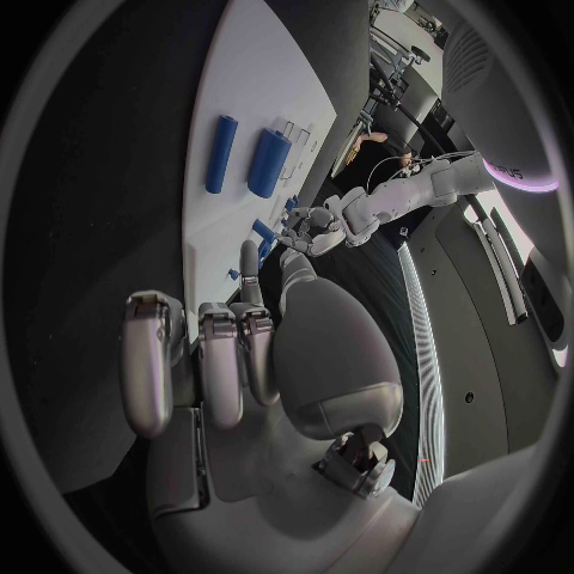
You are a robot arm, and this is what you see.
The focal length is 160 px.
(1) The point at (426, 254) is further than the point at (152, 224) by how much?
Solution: Around 1.98 meters
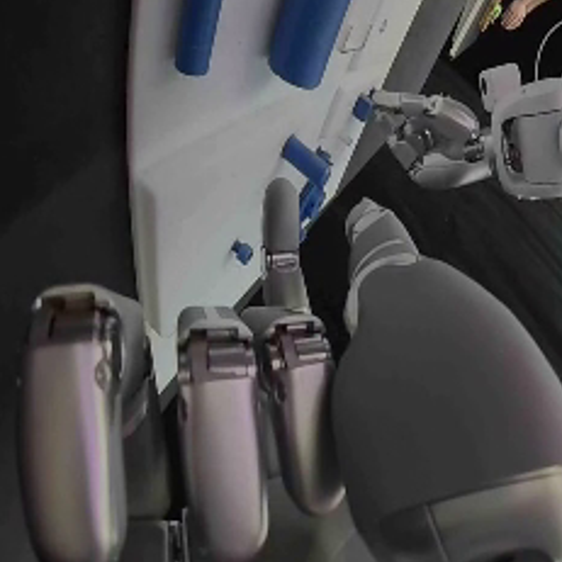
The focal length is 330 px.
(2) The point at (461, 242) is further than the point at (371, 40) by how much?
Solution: Around 1.06 meters
